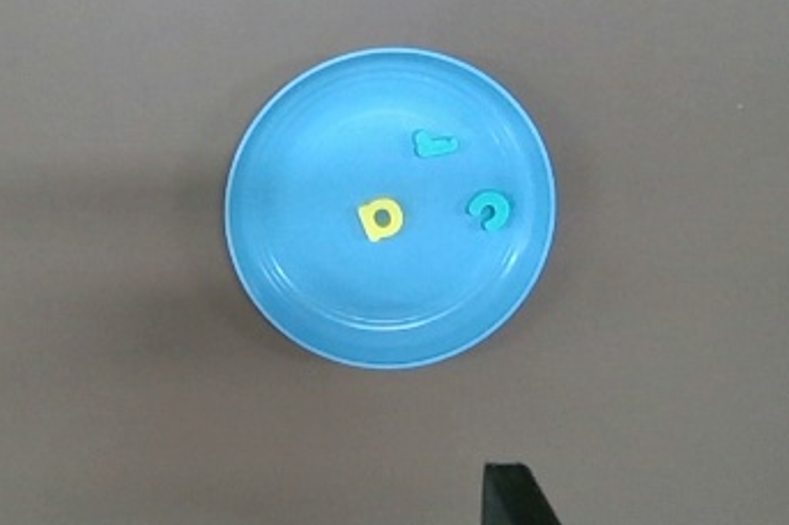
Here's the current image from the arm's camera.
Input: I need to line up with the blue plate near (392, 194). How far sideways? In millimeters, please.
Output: Best guess: 80 mm to the right.
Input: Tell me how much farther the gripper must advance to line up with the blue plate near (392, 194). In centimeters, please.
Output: That'd be 38.9 cm.
